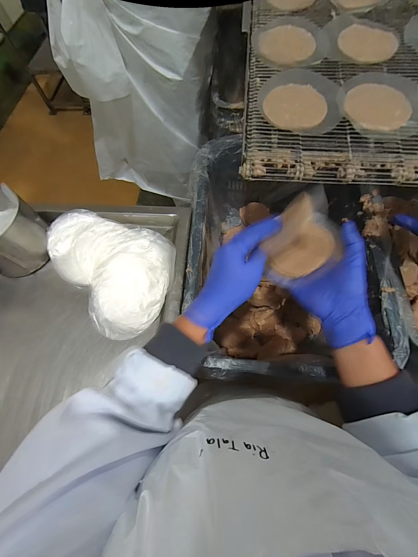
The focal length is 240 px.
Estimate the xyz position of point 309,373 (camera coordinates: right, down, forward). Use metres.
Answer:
(0.156, 0.147, 0.378)

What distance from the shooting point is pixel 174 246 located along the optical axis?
0.491 metres

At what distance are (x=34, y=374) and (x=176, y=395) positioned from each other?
312 millimetres

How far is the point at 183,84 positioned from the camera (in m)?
0.609

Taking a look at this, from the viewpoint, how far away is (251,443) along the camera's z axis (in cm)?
20.6

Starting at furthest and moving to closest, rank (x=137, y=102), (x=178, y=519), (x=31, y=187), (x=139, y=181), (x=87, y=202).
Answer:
(x=87, y=202), (x=31, y=187), (x=139, y=181), (x=137, y=102), (x=178, y=519)

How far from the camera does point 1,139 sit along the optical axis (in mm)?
1684

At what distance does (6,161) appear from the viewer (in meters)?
1.603

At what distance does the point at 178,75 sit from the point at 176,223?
379mm

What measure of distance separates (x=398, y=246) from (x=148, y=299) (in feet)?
1.535

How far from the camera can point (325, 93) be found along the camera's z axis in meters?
0.348

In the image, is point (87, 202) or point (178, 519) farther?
point (87, 202)

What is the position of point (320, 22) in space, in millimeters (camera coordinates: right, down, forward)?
(185, -423, 404)

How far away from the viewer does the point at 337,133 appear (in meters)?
0.335

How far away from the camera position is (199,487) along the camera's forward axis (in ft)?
0.542

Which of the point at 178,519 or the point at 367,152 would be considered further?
the point at 367,152

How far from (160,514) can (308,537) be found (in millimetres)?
88

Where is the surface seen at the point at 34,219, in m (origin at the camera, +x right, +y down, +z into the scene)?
(-0.364, -0.122, 0.510)

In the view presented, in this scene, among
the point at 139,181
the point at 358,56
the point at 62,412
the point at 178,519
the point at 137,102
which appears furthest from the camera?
the point at 139,181

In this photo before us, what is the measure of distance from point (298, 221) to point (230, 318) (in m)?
0.343

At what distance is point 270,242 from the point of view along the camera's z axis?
0.375 m

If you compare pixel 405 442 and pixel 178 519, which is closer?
pixel 178 519

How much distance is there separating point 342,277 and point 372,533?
244mm
